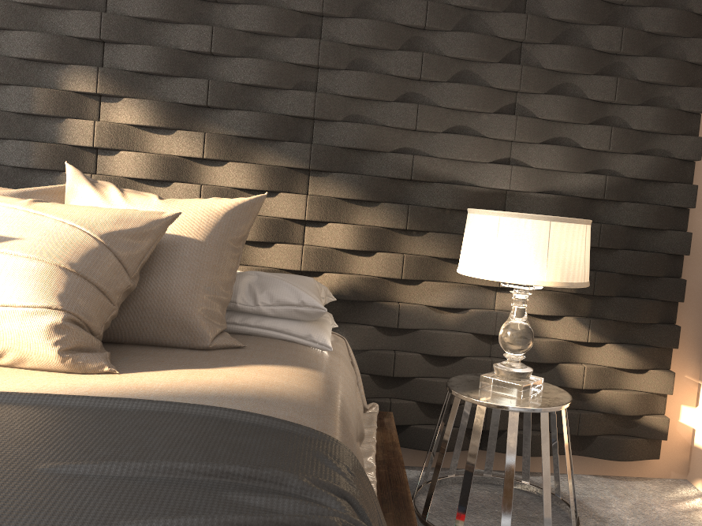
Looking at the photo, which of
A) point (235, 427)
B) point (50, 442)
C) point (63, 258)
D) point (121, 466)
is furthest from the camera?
point (63, 258)

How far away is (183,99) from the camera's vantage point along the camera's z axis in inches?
107

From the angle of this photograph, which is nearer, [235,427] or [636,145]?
[235,427]

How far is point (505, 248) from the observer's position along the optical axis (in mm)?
2198

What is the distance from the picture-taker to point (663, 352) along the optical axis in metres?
2.85

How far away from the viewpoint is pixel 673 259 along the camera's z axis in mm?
2807

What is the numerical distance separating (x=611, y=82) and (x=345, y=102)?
1.08 meters

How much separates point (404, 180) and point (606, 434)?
1379mm

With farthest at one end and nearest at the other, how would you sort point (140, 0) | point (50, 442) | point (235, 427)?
point (140, 0) > point (235, 427) > point (50, 442)

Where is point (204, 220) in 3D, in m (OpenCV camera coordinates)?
(-0.44, -0.13, 2.16)

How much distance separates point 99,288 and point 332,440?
29.8 inches

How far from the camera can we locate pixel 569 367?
282cm

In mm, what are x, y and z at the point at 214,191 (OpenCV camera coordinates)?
(-517, -276, 2737)

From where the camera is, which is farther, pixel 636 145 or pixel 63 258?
pixel 636 145

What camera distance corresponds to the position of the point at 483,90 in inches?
107

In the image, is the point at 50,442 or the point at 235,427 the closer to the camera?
the point at 50,442

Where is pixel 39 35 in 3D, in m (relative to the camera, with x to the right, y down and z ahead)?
(-1.13, -0.83, 2.67)

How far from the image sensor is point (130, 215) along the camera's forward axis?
1.95 metres

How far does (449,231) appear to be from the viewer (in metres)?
2.79

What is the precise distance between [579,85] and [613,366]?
46.3 inches

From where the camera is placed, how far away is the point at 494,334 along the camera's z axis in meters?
2.79

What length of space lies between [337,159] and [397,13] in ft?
2.03

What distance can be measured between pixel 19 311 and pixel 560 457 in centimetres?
220
